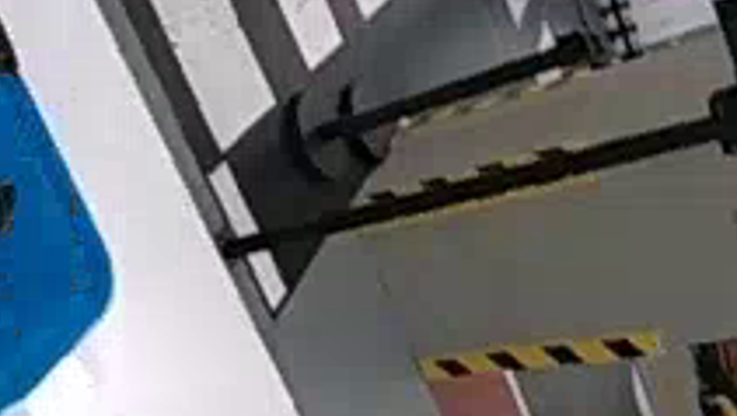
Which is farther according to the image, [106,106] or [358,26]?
[358,26]

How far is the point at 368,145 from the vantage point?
289.2 cm

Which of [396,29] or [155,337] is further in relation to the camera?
[396,29]

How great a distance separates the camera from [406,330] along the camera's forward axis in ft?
9.124

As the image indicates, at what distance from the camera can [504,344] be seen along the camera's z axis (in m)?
2.700

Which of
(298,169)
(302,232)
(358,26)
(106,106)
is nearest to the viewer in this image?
(106,106)

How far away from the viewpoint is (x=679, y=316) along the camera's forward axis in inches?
98.44

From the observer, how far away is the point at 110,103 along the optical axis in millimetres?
488

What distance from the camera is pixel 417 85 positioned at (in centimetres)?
369.0

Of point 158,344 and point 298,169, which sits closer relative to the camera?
point 158,344

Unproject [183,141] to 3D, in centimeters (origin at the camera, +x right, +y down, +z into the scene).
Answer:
(-46.3, -16.4, 183.9)

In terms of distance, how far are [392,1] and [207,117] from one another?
195.9cm

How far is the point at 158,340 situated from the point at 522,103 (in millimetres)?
2596

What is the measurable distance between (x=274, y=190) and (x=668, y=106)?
3.956 feet

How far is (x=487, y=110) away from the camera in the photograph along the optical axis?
118.62 inches

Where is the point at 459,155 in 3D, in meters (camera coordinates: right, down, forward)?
(0.300, -0.185, 2.669)

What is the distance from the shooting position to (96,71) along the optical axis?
481 millimetres

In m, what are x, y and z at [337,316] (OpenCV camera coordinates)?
(-0.106, 0.328, 2.375)

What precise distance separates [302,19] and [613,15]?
1125.7 centimetres

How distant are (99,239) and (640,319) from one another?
241.6 cm

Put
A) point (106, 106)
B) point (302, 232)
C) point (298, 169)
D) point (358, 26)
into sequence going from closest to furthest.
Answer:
point (106, 106), point (302, 232), point (298, 169), point (358, 26)

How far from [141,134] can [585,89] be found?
8.234 ft

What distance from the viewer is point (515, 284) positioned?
8.510 feet
